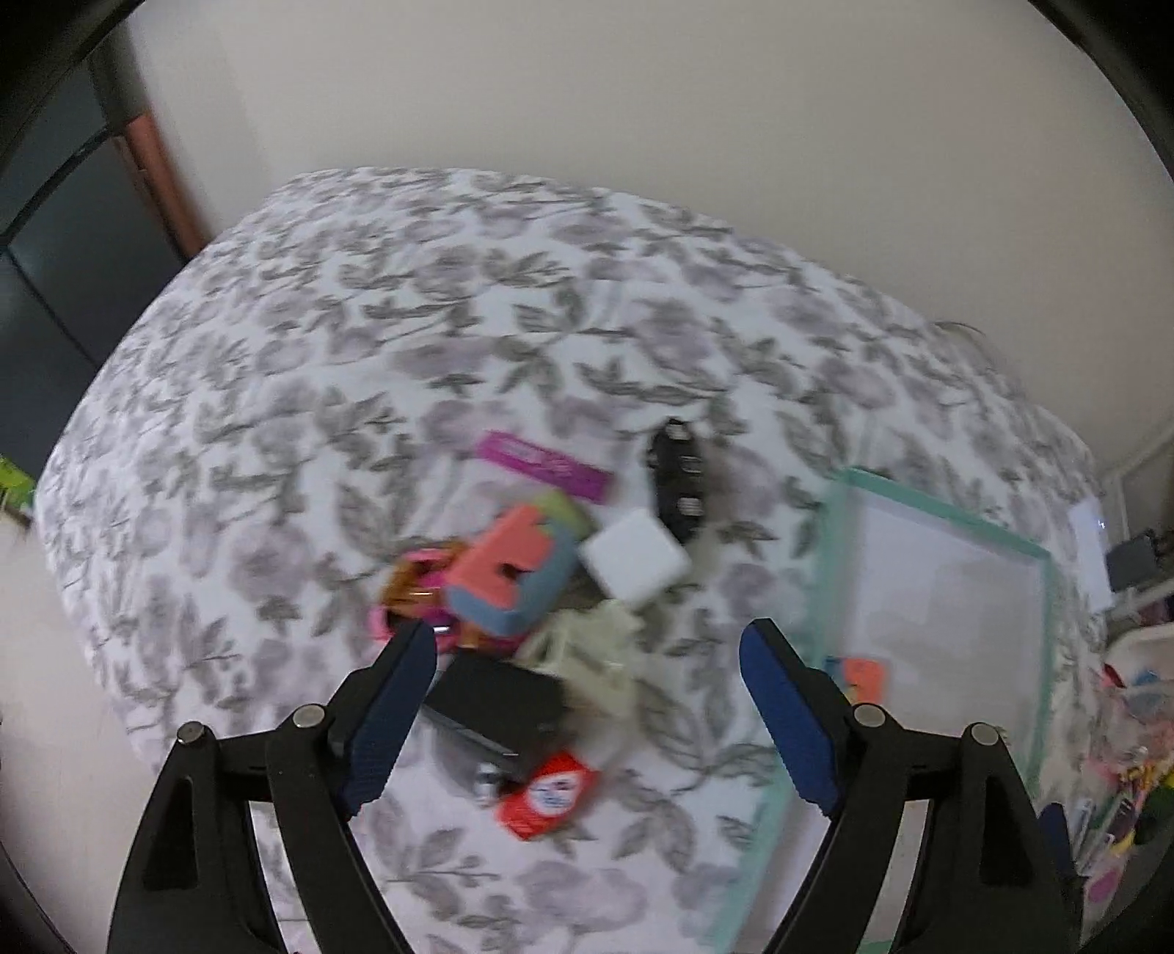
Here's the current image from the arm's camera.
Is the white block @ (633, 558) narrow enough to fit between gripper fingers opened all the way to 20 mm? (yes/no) No
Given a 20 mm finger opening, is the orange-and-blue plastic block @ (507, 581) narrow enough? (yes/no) No
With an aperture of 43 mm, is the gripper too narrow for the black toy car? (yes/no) No
